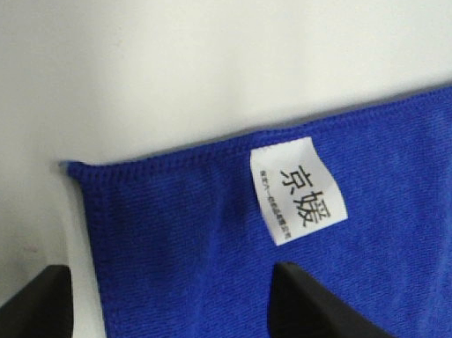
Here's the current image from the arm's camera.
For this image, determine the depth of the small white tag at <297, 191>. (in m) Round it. 0.14 m.
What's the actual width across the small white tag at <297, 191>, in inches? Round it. 1 in.
